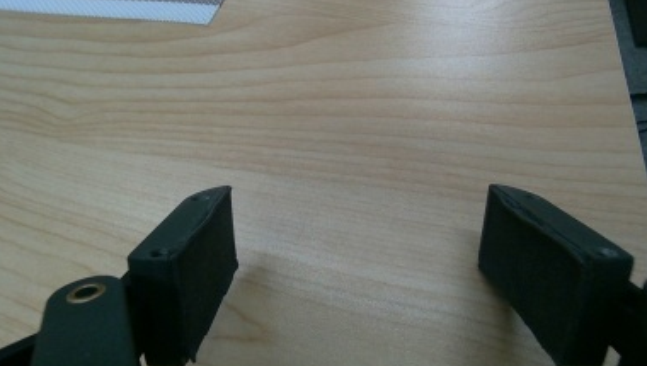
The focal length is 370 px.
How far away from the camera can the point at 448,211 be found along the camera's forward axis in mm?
112

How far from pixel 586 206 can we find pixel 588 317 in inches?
2.41

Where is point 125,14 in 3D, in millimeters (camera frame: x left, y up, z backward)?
(98, 84, -185)

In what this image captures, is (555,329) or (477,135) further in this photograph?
(477,135)

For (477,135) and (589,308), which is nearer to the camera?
(589,308)

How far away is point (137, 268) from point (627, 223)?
12.7 cm

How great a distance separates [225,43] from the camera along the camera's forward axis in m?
0.165

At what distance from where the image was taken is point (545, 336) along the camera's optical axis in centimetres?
6.8

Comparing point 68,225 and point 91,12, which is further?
point 91,12

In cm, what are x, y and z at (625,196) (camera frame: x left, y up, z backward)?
(-9.1, -0.4, -10.9)

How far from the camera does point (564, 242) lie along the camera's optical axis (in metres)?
0.063

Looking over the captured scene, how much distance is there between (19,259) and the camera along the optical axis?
119 millimetres

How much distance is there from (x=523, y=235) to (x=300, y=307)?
0.196 feet

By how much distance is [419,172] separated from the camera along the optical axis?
0.121 metres

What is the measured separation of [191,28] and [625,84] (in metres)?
0.179

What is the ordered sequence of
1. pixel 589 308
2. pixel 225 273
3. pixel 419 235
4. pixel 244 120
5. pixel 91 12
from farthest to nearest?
pixel 91 12 → pixel 244 120 → pixel 419 235 → pixel 225 273 → pixel 589 308

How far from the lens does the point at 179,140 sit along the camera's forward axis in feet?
0.452

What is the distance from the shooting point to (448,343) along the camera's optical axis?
0.093m

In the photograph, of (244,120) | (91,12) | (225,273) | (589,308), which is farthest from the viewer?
(91,12)

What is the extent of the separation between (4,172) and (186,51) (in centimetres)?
8.4

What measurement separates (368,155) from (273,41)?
74mm

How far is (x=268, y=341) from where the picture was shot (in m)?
0.098

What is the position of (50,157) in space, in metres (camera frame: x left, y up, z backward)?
(0.103, 0.010, -0.140)
